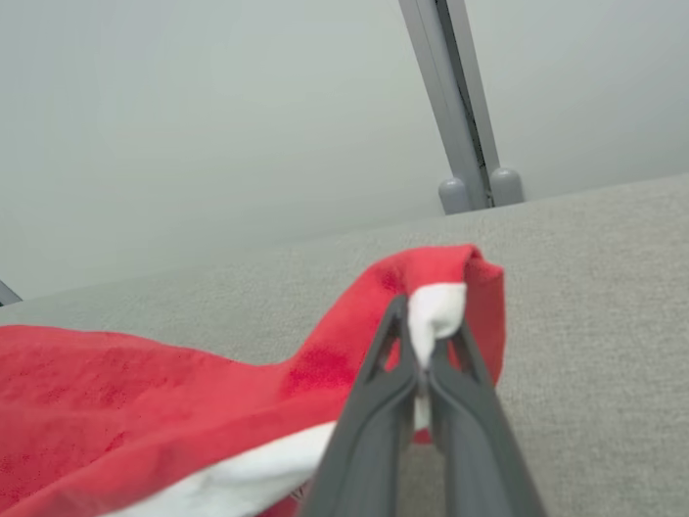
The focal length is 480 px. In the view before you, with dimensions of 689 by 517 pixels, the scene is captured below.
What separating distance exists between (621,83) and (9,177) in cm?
93.7

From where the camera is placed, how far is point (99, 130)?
2.497 ft

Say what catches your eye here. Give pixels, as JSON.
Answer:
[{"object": "garment", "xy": [49, 424]}]

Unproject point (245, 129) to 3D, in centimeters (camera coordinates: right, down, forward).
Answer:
(-12.8, -17.1, 68.3)

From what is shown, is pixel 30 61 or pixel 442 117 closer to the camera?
pixel 442 117

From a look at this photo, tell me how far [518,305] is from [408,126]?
40.9cm

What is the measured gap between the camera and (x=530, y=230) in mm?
301

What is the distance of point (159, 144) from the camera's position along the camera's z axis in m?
0.744

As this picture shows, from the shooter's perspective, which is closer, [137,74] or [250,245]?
[137,74]

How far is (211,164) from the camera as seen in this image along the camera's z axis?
0.737 m

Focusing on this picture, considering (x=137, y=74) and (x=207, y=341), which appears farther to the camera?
(x=137, y=74)

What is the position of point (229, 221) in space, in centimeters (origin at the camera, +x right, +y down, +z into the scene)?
(-17.5, -5.7, 80.1)

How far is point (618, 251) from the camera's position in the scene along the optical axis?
9.83 inches

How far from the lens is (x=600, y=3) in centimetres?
45.6

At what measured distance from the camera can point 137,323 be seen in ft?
1.328

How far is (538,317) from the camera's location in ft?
0.763

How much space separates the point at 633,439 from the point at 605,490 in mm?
24

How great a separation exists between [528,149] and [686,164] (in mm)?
190
